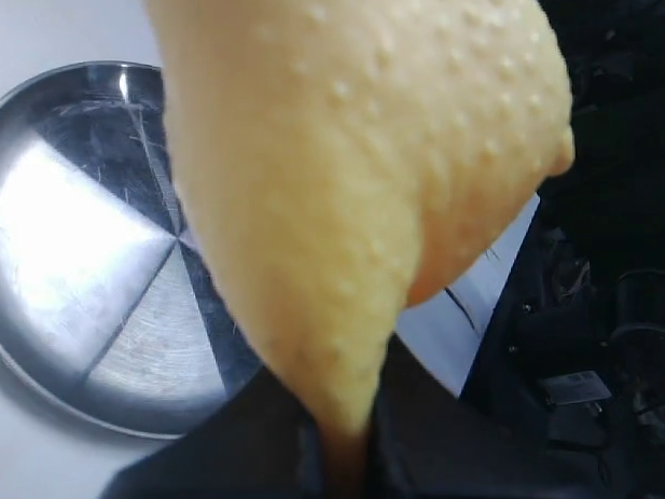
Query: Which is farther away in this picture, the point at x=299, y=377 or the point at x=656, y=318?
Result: the point at x=656, y=318
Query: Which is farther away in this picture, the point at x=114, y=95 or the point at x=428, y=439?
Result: the point at x=114, y=95
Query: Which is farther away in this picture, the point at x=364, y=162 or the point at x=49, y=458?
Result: the point at x=49, y=458
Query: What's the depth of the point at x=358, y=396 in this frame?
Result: 7.9 centimeters
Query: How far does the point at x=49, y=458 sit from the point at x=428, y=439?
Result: 27.6 centimeters
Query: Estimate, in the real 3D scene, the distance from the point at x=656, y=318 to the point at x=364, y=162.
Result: 51.1 centimeters
